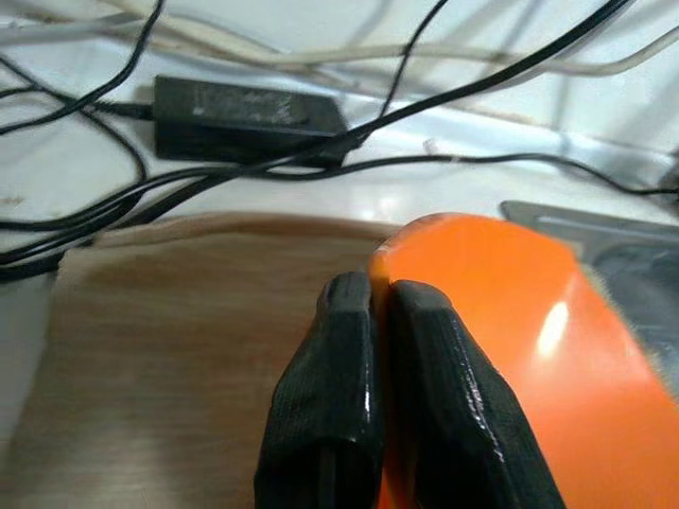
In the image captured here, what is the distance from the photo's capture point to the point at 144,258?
0.21 meters

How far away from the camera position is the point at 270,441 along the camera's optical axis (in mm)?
61

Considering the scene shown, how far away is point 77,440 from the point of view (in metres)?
0.15

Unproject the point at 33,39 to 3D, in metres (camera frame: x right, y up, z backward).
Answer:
(-0.197, 0.137, -0.270)

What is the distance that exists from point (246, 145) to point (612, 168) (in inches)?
14.93

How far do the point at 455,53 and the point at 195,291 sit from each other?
238 millimetres

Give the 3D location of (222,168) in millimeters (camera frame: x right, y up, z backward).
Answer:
(-78, 57, -277)

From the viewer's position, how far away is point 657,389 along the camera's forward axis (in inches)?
6.05

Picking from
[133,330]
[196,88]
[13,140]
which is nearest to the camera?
[133,330]

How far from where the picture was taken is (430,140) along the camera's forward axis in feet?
1.23

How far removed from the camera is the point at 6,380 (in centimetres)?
16.7

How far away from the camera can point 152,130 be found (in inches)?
10.98

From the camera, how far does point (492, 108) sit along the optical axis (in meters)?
0.39

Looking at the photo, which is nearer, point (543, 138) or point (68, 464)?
point (68, 464)

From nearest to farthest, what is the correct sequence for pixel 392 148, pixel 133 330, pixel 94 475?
pixel 94 475
pixel 133 330
pixel 392 148

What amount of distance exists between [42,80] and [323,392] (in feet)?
1.01

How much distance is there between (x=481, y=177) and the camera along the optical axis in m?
0.38

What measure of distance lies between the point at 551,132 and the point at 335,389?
427 mm

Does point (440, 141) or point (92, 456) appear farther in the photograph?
point (440, 141)

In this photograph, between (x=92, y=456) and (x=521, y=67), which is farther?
(x=521, y=67)

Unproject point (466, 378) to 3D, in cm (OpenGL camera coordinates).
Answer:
(1.8, -1.8, -6.3)

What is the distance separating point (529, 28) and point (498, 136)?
0.304 feet
